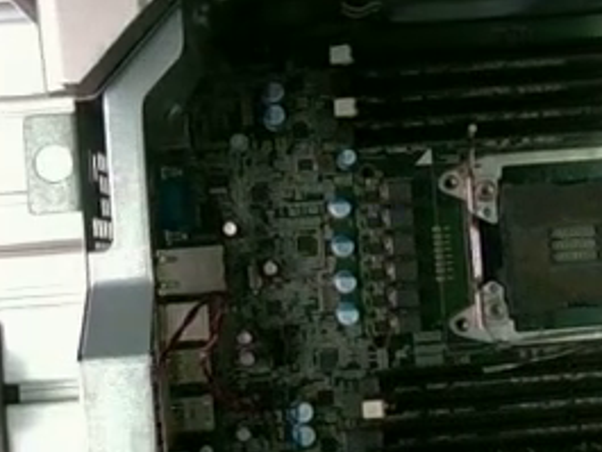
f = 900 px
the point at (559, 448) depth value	350 millimetres.
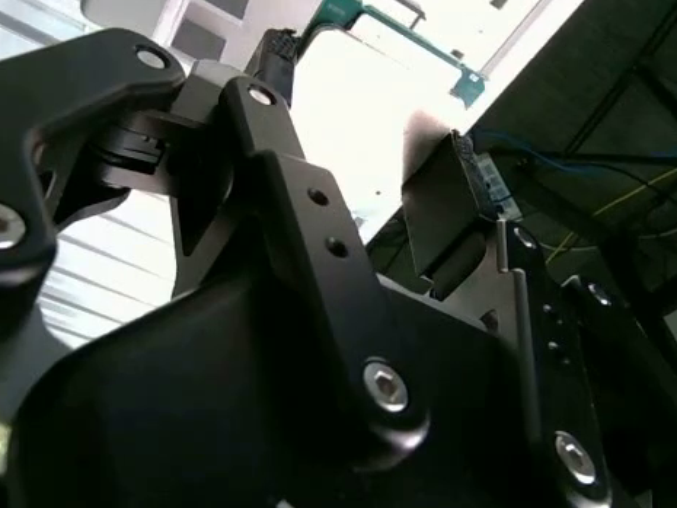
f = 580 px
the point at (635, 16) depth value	1156 millimetres.
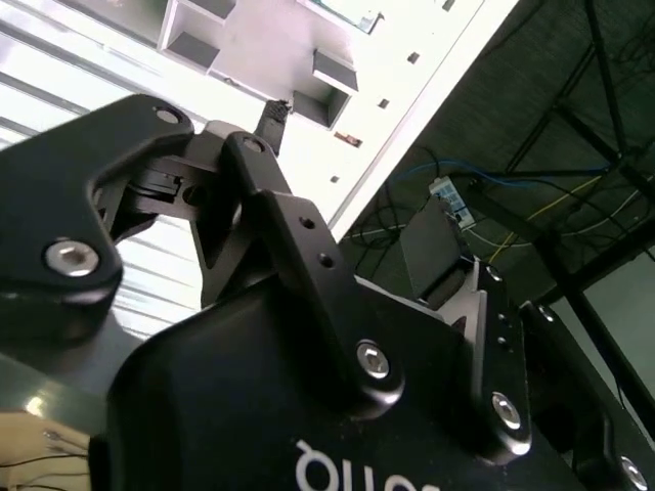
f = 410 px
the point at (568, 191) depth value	1337 millimetres.
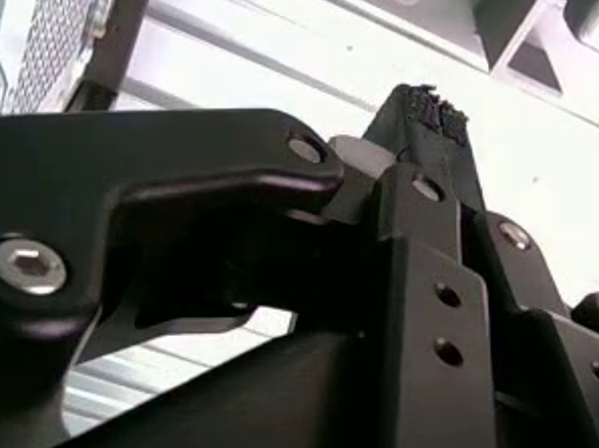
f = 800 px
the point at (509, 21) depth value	317 millimetres.
